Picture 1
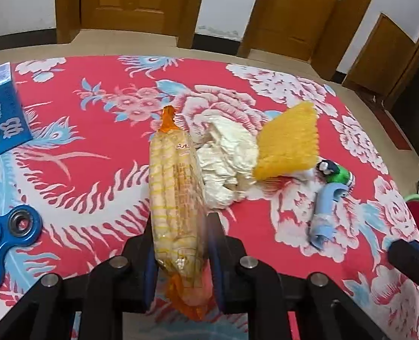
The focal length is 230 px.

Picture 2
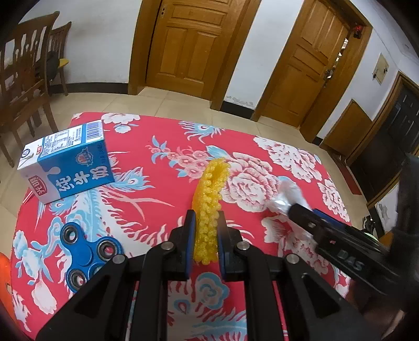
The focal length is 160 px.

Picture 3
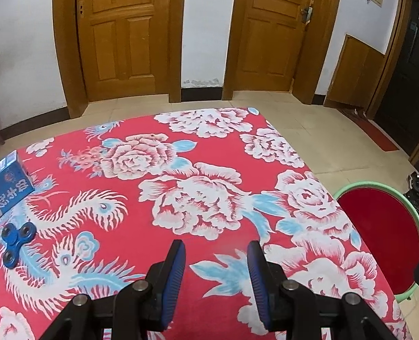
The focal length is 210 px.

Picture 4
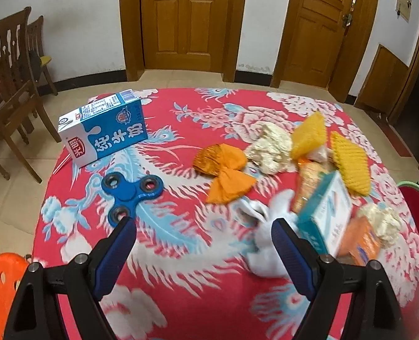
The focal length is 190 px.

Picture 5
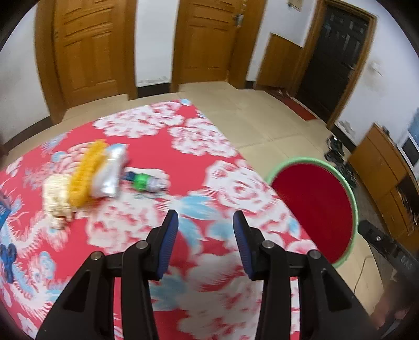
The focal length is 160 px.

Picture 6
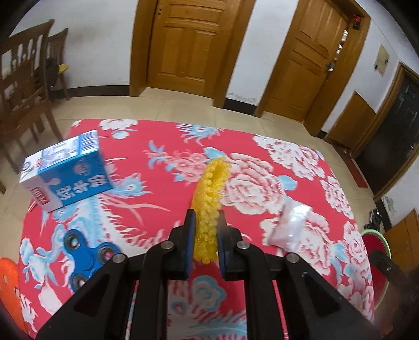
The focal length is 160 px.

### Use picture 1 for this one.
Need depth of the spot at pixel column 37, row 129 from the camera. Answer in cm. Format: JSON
{"estimate_cm": 16.5}

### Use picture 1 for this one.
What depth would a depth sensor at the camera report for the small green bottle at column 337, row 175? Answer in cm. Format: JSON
{"estimate_cm": 20.2}

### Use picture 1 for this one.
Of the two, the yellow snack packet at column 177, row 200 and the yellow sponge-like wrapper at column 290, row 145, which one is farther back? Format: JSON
{"estimate": "yellow sponge-like wrapper"}

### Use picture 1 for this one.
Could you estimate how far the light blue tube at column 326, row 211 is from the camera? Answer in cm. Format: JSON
{"estimate_cm": 17.0}

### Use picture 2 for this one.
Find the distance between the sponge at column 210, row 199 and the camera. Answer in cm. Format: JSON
{"estimate_cm": 11.5}

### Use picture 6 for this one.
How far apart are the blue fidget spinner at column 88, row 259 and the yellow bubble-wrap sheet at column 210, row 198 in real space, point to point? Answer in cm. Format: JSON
{"estimate_cm": 13.1}

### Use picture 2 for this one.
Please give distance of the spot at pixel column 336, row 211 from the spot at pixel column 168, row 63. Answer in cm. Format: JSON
{"estimate_cm": 182.6}

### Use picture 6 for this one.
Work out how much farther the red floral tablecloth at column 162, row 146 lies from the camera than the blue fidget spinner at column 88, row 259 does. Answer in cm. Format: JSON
{"estimate_cm": 13.1}

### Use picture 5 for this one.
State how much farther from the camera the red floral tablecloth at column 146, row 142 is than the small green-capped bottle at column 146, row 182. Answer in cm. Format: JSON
{"estimate_cm": 6.8}

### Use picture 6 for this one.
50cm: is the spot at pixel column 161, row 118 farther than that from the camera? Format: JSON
{"estimate": true}

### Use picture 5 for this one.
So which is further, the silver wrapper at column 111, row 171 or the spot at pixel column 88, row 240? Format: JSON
{"estimate": "silver wrapper at column 111, row 171"}

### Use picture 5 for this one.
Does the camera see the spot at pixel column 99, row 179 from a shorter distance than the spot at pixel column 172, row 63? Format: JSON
{"estimate": true}

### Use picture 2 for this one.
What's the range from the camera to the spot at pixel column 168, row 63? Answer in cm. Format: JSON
{"estimate_cm": 138.8}

